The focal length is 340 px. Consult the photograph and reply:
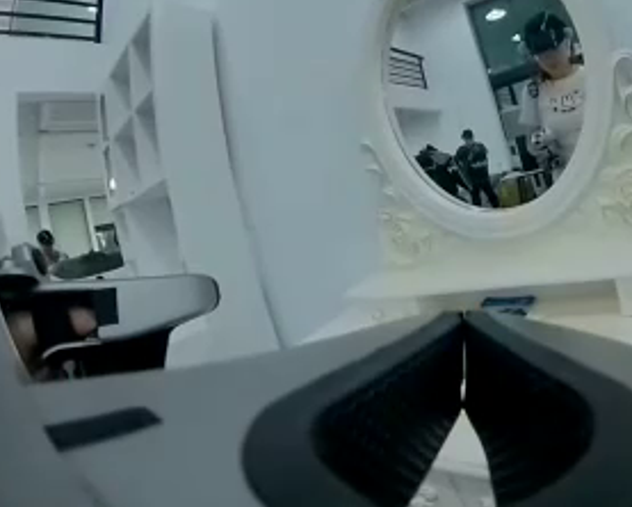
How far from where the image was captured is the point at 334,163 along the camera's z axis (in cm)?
93.8

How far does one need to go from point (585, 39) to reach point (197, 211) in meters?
1.239

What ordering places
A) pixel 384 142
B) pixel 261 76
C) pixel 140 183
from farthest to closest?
pixel 140 183, pixel 261 76, pixel 384 142

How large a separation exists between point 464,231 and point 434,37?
0.431m

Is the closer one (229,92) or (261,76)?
(261,76)

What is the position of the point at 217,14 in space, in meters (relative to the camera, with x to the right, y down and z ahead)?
(-0.463, -0.890, 1.233)

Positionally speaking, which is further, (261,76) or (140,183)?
(140,183)

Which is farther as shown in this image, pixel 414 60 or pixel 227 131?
pixel 227 131

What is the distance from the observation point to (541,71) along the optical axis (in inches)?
18.66

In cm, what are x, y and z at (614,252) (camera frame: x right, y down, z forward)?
(46.4, 3.2, 42.8)

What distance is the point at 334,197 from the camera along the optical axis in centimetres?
97.6

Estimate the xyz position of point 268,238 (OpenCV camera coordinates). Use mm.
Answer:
(-165, -49, 1280)

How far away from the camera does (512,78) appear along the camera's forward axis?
1.716 ft

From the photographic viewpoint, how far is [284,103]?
1.037 meters

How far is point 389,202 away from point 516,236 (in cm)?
30.8

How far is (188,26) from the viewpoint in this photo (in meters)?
1.204

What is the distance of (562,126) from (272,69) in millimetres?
897

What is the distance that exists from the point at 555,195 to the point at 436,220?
261 millimetres

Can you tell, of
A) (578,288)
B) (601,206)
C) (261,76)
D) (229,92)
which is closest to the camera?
(601,206)

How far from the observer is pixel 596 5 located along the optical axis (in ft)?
1.127

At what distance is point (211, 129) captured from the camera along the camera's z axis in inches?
50.50

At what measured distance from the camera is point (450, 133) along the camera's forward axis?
0.660 metres

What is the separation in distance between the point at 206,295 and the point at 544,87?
0.620 meters
